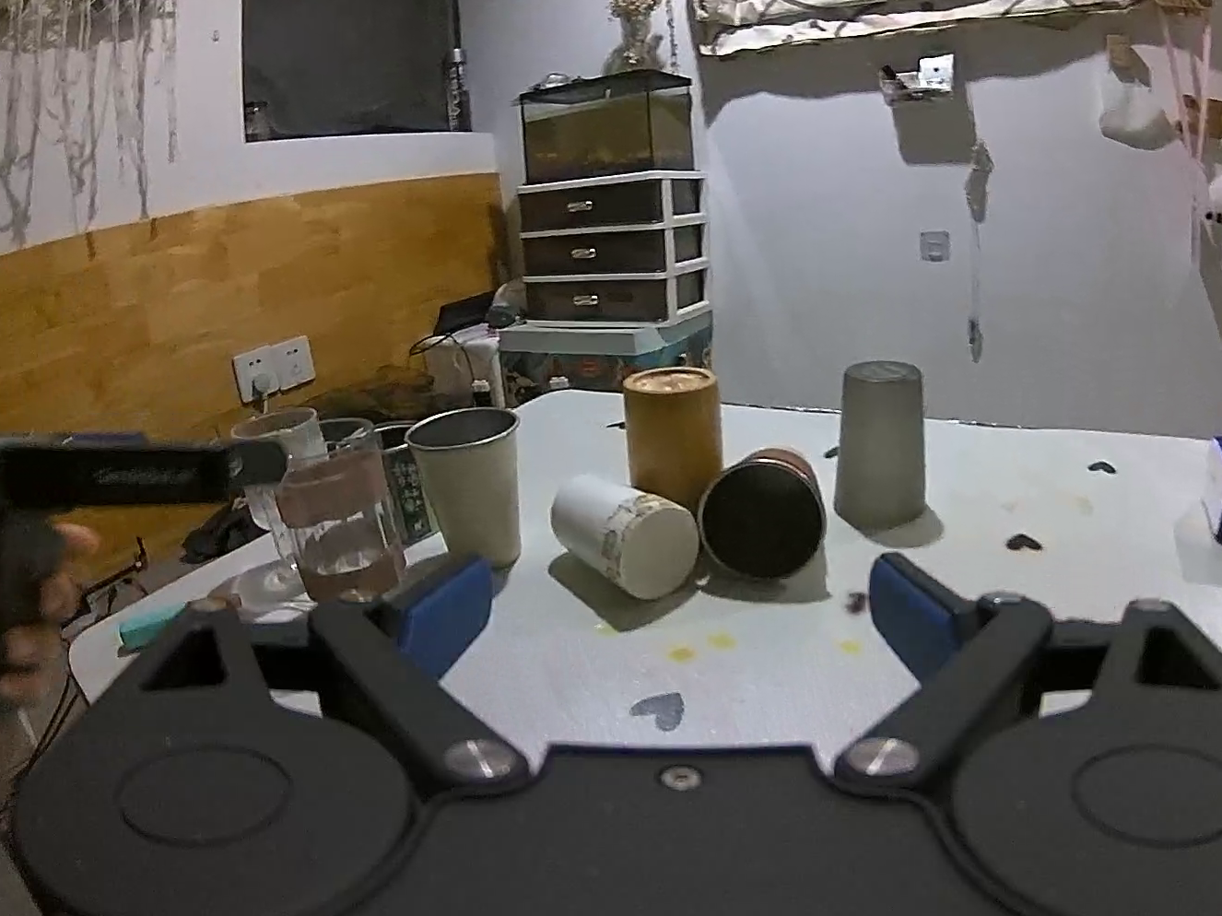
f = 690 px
[request] With the photo rotated by two full turns, is the grey cup seen at (885, 440) to the left or right of the upright metal cup seen at (470, 482)?
[A] left [B] right
[reply] [B]
[request] Which way would a fan aimed from the upright metal cup seen at (470, 482) at the tan canister push the air, right or left as seen by the camera?
[A] left [B] right
[reply] [B]
[request] If a person looks straight into the lens, is the white cup seen at (622, 537) on their right side relative to the grey cup seen at (885, 440)?
[A] yes [B] no
[reply] [A]
